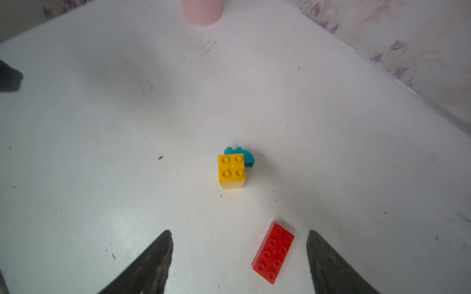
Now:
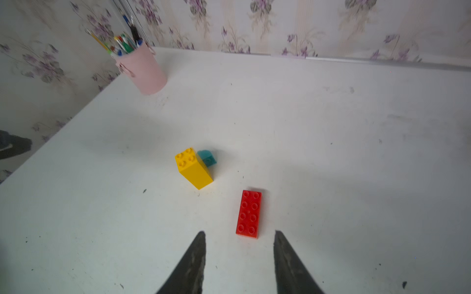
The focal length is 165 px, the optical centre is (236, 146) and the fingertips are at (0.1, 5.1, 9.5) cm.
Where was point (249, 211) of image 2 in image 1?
[274, 252]
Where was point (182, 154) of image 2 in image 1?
[229, 160]
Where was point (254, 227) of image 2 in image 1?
[274, 274]
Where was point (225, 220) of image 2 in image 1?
[242, 241]
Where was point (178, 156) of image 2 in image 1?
[223, 159]
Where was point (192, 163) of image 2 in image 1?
[239, 178]
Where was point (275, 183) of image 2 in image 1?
[309, 226]
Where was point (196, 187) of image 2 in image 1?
[221, 186]
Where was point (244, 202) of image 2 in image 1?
[272, 240]
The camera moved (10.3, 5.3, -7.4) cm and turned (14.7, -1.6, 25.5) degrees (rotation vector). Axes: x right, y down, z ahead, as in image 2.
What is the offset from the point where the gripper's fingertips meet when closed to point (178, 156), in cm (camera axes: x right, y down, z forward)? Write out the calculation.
Match in image 1: (223, 159)
Lens distortion: small
Corrected for the turn = (223, 159) rotated by (-14.7, 1.6, -25.5) degrees = (244, 206)
Parallax in x = 244 - 178 = 66 px
Pixels from centre = 244 - 236 = 8 px
Depth = (focal length * move right - pixels from centre * move ahead) / parallax = (165 * 10.3 - 8 * (-7.4)) / 66 = (1699.5 - (-59.2)) / 66 = 1758.7 / 66 = 26.6 cm
Right of the camera = (x - centre x) * depth / focal length = (178 - 236) * 26.6 / 165 = -9.4 cm
Down from the camera = (y - centre y) * depth / focal length = (156 - 146) * 26.6 / 165 = 1.6 cm
From the fingertips = (right, down, depth) - fingertips = (-9.4, 1.6, 26.6) - (0.1, 5.1, 9.5) = (-9.5, -3.5, 17.1) cm
Is that point where the fingertips would close? no
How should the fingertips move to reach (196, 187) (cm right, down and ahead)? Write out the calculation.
Match in image 1: (221, 186)
Lens distortion: small
Corrected for the turn = (221, 186) rotated by (-14.7, 1.6, -25.5) degrees = (255, 235)
Parallax in x = 255 - 196 = 59 px
Pixels from centre = 255 - 236 = 19 px
Depth = (focal length * move right - pixels from centre * move ahead) / parallax = (165 * 10.3 - 19 * (-7.4)) / 59 = (1699.5 - (-140.6)) / 59 = 1840.1 / 59 = 31.2 cm
Right of the camera ~ -7.6 cm
Down from the camera ~ 7.3 cm
From the fingertips = (right, down, depth) - fingertips = (-7.6, 7.3, 31.2) - (0.1, 5.1, 9.5) = (-7.7, 2.2, 21.7) cm
Is that point where the fingertips would close? no
